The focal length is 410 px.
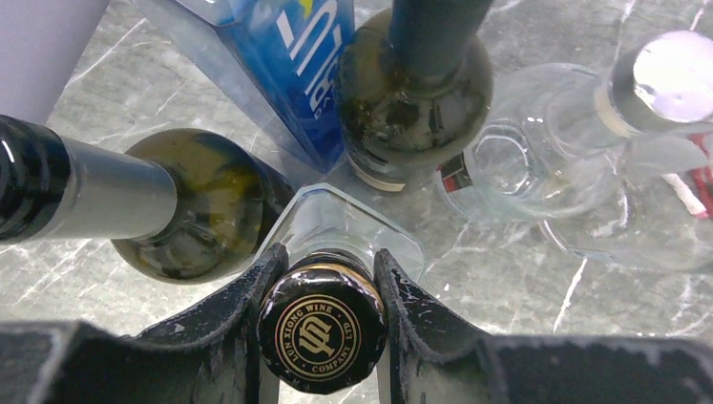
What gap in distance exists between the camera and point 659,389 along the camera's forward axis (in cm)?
3.2

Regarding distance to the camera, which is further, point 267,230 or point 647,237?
point 647,237

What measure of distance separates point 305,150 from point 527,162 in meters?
0.14

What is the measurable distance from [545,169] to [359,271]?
6.19 inches

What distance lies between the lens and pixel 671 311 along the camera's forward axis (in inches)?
14.23

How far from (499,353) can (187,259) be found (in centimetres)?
16.6

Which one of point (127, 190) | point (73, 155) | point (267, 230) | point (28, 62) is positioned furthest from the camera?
point (28, 62)

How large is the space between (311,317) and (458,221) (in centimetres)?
30.4

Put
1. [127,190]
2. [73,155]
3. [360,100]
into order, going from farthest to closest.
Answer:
1. [360,100]
2. [127,190]
3. [73,155]

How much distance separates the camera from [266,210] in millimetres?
206

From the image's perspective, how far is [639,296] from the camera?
363 mm

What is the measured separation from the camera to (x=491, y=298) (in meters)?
0.36

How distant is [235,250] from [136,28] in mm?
312

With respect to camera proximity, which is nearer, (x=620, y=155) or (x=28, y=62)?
(x=620, y=155)

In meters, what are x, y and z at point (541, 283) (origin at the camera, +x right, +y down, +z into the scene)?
(0.164, 0.072, 0.365)

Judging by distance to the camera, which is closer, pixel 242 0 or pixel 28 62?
pixel 242 0

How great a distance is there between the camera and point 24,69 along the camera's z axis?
0.36 m

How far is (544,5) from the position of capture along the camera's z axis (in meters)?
0.38

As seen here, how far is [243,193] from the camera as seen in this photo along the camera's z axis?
0.19 meters

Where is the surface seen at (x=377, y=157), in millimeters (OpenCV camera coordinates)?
(10, -22, 203)

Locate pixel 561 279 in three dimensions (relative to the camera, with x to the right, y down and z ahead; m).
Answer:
(0.182, 0.069, 0.365)

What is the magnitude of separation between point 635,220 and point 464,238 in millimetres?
129

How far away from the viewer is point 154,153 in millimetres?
170
